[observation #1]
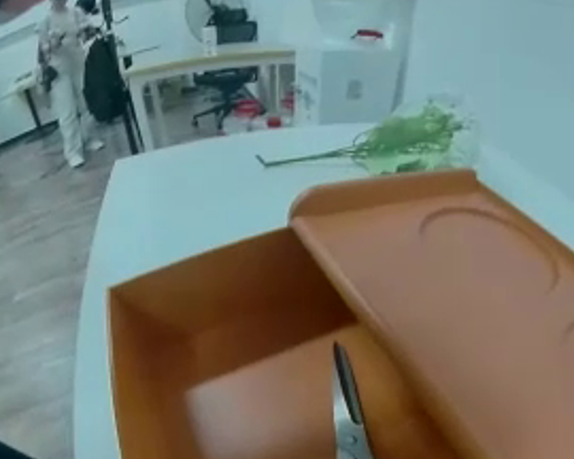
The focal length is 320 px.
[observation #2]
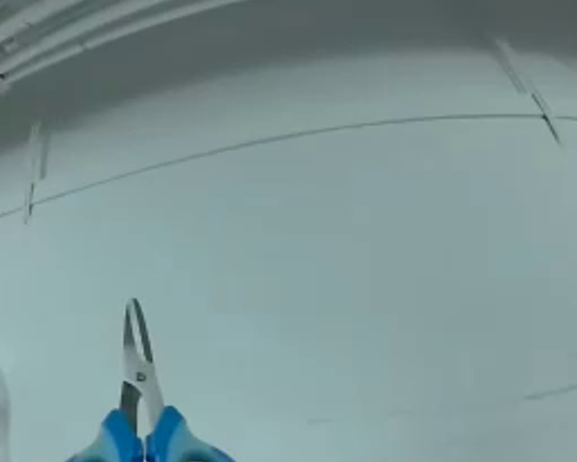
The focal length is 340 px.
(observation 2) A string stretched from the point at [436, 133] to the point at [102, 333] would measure one hundred fifty-seven centimetres.
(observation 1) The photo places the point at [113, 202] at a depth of thirty-nine centimetres.
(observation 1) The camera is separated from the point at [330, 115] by one hundred fourteen centimetres.
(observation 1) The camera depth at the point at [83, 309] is twenty-five centimetres.
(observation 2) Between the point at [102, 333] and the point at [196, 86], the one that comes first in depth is the point at [102, 333].
